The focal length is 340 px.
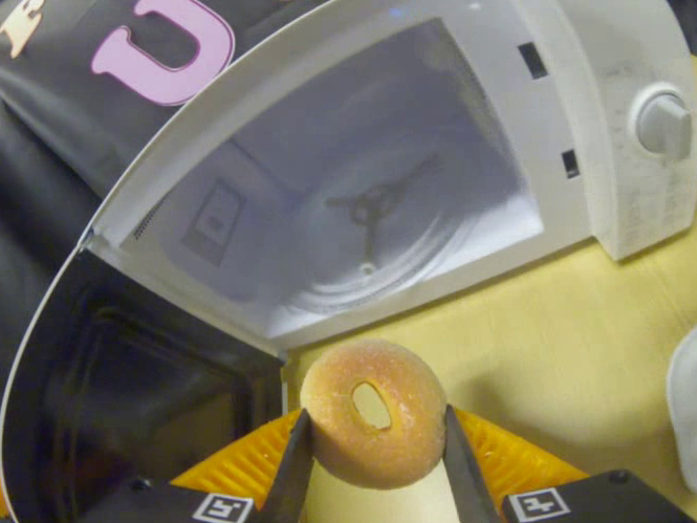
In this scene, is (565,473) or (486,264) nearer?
(565,473)

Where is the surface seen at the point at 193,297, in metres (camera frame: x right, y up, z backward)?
(-0.143, -0.035, -0.285)

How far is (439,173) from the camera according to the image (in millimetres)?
329

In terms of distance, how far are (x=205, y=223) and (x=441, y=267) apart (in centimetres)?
24.1

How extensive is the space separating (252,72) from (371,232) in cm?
22.8

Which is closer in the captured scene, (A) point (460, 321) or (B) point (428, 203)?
(A) point (460, 321)

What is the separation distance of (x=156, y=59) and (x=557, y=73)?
2.087ft

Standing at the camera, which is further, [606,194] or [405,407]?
[606,194]

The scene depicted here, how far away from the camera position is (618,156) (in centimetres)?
12.7

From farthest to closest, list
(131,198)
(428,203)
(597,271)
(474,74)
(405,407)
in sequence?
(428,203)
(597,271)
(131,198)
(474,74)
(405,407)

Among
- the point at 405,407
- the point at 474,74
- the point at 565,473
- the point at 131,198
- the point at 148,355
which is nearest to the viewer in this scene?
the point at 565,473

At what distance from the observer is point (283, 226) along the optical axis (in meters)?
0.43

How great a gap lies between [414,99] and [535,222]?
0.719ft

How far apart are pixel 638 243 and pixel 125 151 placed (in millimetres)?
854

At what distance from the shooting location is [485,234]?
25.1 cm

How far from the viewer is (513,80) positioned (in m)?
0.13

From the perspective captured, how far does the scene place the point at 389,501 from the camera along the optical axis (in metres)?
0.20

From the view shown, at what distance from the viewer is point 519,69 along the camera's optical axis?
0.13 metres

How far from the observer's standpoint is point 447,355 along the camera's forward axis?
10.19 inches

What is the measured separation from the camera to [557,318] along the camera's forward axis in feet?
0.71

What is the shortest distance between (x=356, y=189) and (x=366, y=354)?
29.8 cm

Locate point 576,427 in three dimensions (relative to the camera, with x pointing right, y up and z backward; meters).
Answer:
(0.149, -0.123, -0.157)

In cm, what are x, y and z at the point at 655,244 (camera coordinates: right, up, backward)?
(24.5, 2.0, -18.4)
